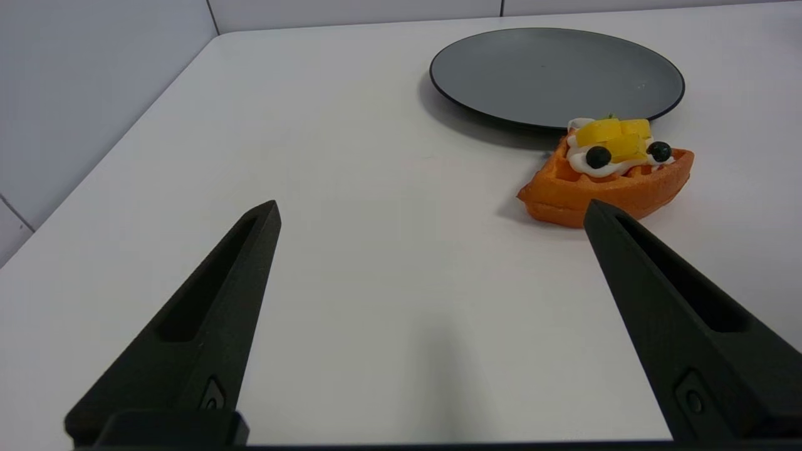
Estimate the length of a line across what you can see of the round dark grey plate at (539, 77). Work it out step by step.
True span ≈ 23.6 cm
Edges: (429, 71), (684, 85)
Apparent span = √((684 - 429)² + (85 - 71)²) = 255 px
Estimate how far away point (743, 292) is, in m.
0.221
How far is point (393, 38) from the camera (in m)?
0.557
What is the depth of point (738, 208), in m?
0.272
